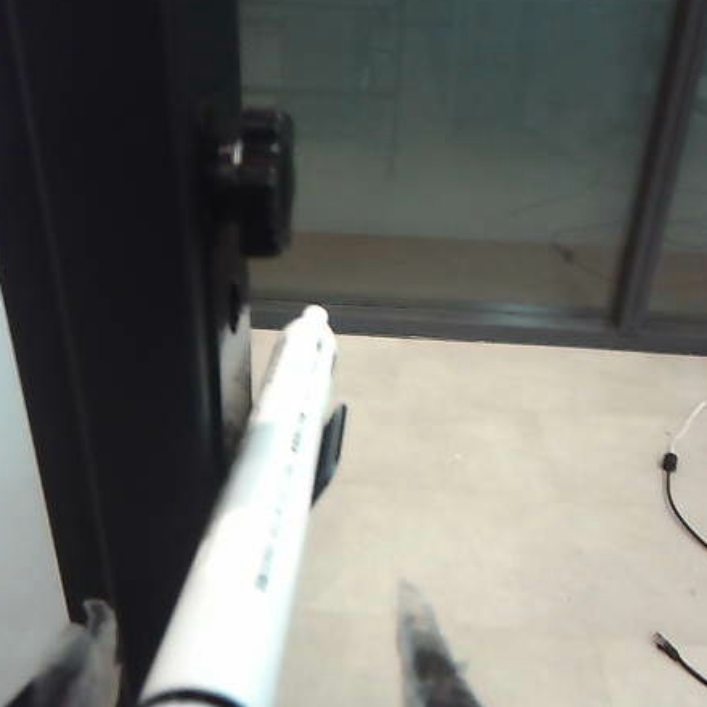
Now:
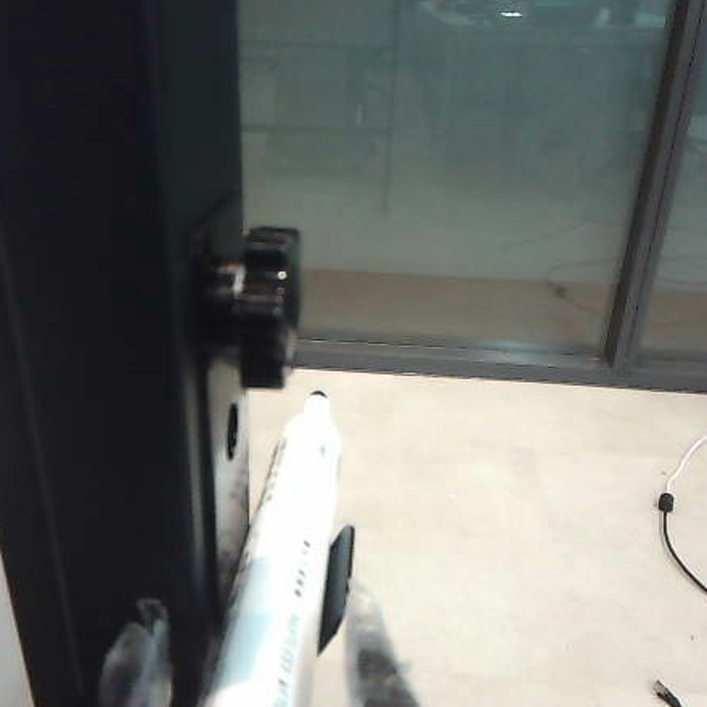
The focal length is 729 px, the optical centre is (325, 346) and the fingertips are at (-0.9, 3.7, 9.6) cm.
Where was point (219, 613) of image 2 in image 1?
[224, 469]
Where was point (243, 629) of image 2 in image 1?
[244, 471]
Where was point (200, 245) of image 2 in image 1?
[202, 116]
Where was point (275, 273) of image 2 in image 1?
[269, 147]
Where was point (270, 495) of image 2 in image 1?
[271, 379]
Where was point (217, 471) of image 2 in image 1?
[222, 345]
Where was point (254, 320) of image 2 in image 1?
[252, 190]
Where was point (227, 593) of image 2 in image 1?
[231, 453]
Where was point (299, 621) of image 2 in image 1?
[295, 470]
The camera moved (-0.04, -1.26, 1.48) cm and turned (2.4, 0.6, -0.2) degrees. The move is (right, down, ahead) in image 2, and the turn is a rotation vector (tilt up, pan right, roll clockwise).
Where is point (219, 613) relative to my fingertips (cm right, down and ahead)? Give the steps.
Same point in image 1: (224, 469)
Lens distortion: small
With the camera's turn undone = (224, 469) rotated by (-2.4, -0.6, 0.2) degrees = (215, 500)
Parallax in y = 500 - 613 = -113 px
Pixels from centre = 500 - 346 = 154 px
Depth = (focal length · move down - pixels from centre · move ahead) / parallax = (729 · (-1.26) - 154 · 1.48) / (-113) = (-918.54 - 227.92) / (-113) = -1146.46 / (-113) = 10.1 cm
Right of the camera = (x - centre x) · depth / focal length = (219 - 325) · 10.1 / 729 = -1.5 cm
Down from the camera = (y - centre y) · depth / focal length = (613 - 346) · 10.1 / 729 = 3.7 cm
Offset = (right, down, depth) - fingertips = (-1.5, 3.7, 10.1) - (-0.9, 3.7, 9.6) = (-0.6, 0.0, 0.5) cm
Between the fingers? maybe
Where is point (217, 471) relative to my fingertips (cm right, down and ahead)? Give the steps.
Same point in image 1: (222, 345)
Lens distortion: small
With the camera's turn undone = (222, 345) rotated by (-2.4, -0.6, 0.2) degrees = (214, 375)
Parallax in y = 375 - 471 = -96 px
Pixels from centre = 375 - 346 = 29 px
Depth = (focal length · move down - pixels from centre · move ahead) / parallax = (729 · (-1.26) - 29 · 1.48) / (-96) = (-918.54 - 42.92) / (-96) = -961.46 / (-96) = 10.0 cm
Right of the camera = (x - centre x) · depth / focal length = (217 - 325) · 10.0 / 729 = -1.5 cm
Down from the camera = (y - centre y) · depth / focal length = (471 - 346) · 10.0 / 729 = 1.7 cm
Offset = (right, down, depth) - fingertips = (-1.5, 1.7, 10.0) - (-0.9, 3.7, 9.6) = (-0.6, -2.0, 0.4) cm
Between the fingers? maybe
